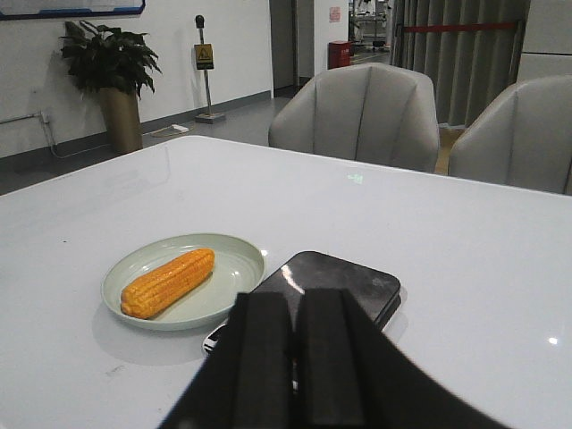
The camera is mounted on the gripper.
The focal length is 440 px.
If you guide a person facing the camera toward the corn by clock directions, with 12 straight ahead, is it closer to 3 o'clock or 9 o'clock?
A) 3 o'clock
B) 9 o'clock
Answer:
A
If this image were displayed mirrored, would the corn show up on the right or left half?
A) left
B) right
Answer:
B
